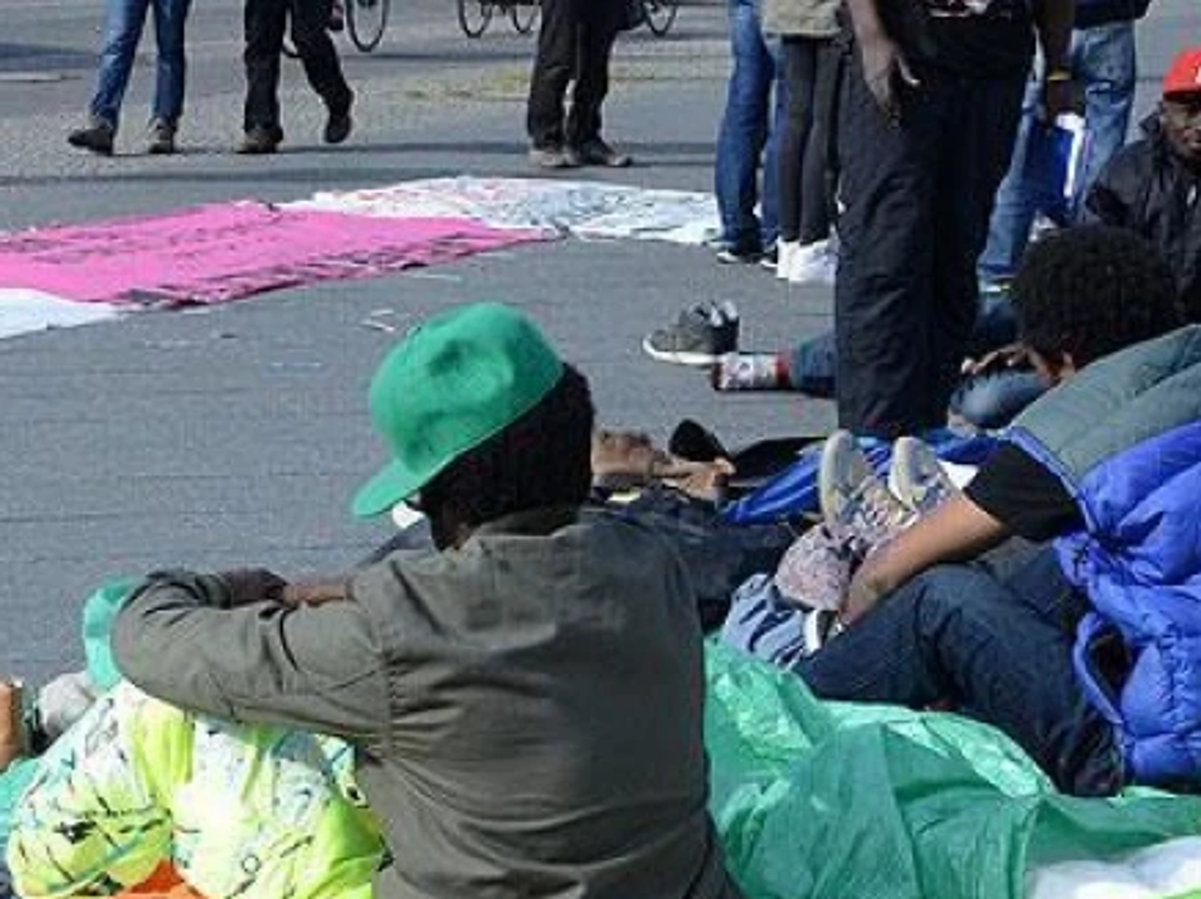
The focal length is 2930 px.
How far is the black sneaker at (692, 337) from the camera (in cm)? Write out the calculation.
Edge pixels: (643, 341), (740, 341)
Physical span across the line of sight ≈ 30.0 cm
Span in pixels = 740 − 643 = 97 px
Distance from the camera = focal length × physical span / span in pixels = 2930 × 30.0 / 97 = 906.2 cm
